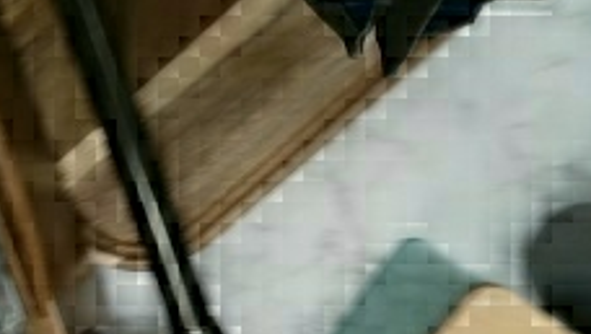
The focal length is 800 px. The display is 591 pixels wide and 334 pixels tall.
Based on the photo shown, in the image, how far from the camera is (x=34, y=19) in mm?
433

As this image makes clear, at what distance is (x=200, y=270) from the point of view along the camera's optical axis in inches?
17.78

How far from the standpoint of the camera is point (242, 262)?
1.483 ft

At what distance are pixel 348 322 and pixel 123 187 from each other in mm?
151

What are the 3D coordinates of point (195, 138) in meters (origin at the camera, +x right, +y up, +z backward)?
(-0.055, 0.016, -0.439)

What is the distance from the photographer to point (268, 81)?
441mm

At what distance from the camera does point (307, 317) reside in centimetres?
45.5

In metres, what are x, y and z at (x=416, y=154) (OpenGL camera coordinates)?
(0.067, 0.007, -0.455)

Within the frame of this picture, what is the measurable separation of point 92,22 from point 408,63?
0.582 ft

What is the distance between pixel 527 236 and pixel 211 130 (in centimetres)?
18.6

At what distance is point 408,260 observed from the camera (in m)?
0.429

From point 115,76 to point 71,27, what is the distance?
1.22 inches

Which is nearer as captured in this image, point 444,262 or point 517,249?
point 444,262

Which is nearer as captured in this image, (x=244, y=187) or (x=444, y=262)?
(x=444, y=262)

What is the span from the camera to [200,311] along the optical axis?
0.375 m

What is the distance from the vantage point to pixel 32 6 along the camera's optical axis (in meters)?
0.433

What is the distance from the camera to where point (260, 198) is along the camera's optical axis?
448 mm

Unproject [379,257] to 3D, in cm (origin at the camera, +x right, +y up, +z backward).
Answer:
(4.7, -5.1, -45.6)

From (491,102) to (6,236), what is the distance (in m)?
0.270

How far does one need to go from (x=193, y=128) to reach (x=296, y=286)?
107 mm

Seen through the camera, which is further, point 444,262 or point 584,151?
point 584,151
